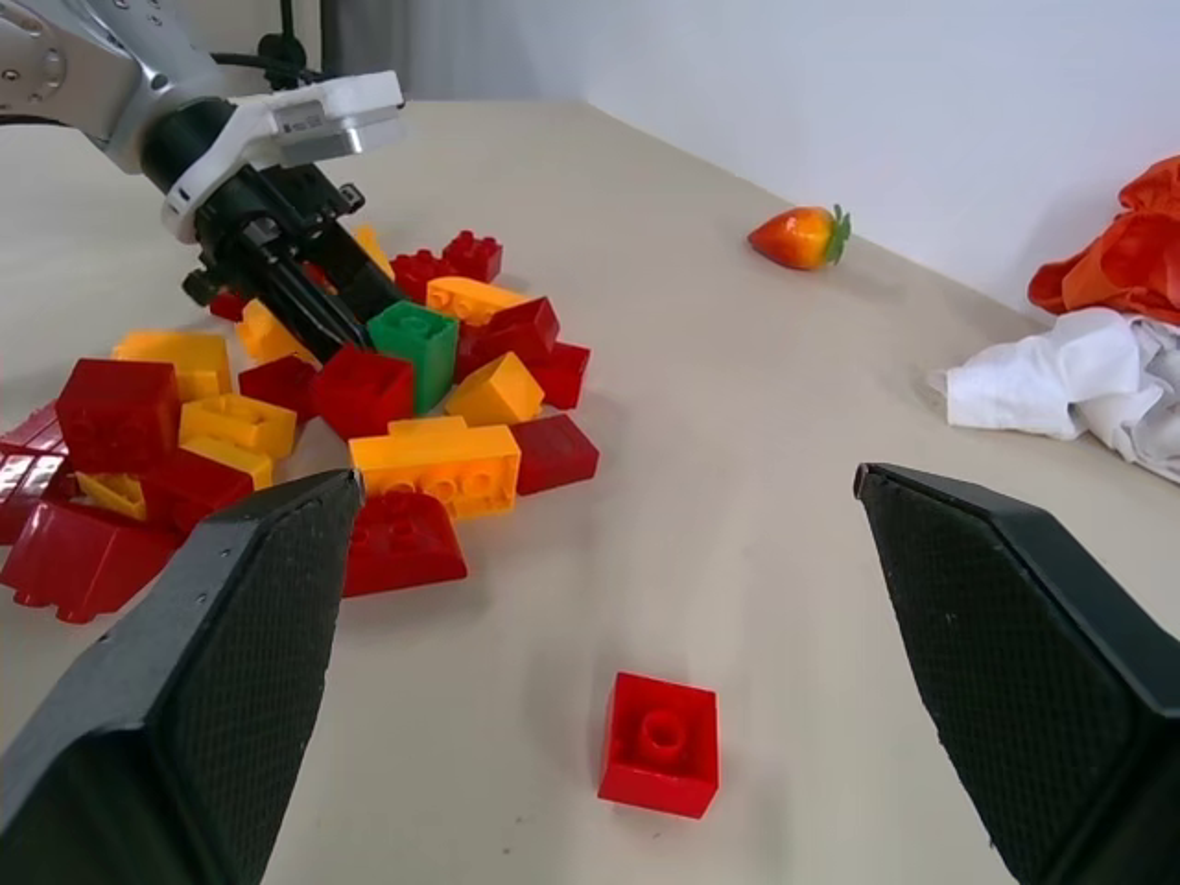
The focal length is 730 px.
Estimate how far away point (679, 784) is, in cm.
20.1
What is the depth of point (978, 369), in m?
0.436
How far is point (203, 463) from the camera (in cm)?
25.1
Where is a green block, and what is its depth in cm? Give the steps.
Pixel: (412, 332)
Opposite edges: (397, 302), (449, 387)
Size in pixels = sqrt((449 - 397)^2 + (387 - 302)^2) = 100 px
Actual size: about 4.6 cm
Depth = focal length * actual size / size in pixels = 730 * 4.6 / 100 = 33.6 cm
